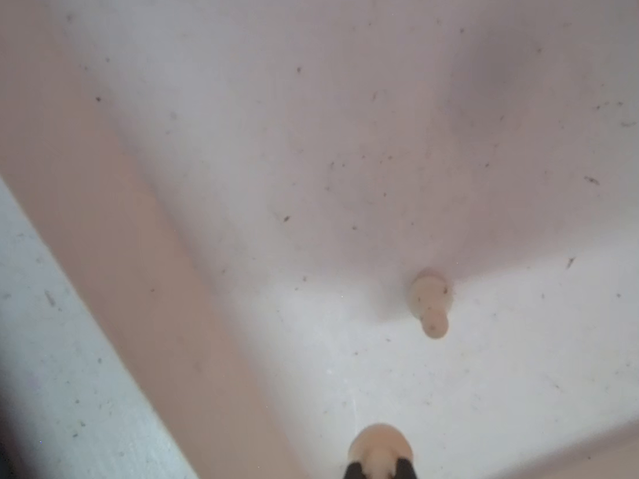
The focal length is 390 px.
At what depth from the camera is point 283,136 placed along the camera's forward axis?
134mm

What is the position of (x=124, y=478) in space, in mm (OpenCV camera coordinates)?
(-80, 94, 173)

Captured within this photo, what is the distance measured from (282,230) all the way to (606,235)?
0.113 metres

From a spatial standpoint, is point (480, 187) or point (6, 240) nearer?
point (480, 187)

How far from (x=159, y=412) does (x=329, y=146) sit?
0.297 ft

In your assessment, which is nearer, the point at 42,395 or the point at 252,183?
the point at 252,183

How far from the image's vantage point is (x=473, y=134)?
12.4 cm

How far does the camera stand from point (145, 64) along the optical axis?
137 millimetres

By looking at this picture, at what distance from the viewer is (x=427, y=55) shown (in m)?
0.122

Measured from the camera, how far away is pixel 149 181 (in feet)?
0.472

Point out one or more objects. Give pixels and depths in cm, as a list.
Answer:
- white tray (592,336): 12.9 cm

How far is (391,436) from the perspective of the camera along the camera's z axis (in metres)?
0.098

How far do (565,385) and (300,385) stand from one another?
0.336 ft

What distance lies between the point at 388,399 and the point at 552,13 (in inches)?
5.35

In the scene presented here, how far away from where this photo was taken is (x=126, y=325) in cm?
11.9

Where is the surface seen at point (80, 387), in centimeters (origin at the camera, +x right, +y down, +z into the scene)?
(-9.2, 5.5, 16.7)

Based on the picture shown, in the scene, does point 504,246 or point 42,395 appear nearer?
point 504,246

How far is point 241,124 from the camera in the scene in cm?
13.5
